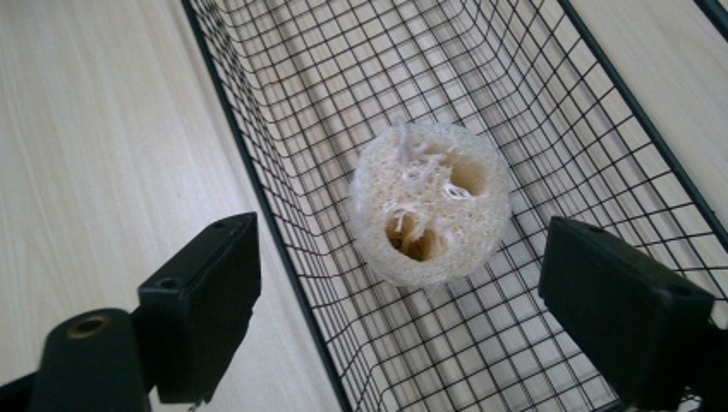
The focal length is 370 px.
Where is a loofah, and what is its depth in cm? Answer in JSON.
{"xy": [430, 205], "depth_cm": 13.8}
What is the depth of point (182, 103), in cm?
24.9
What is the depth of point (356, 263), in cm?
21.7
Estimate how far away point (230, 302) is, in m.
0.080
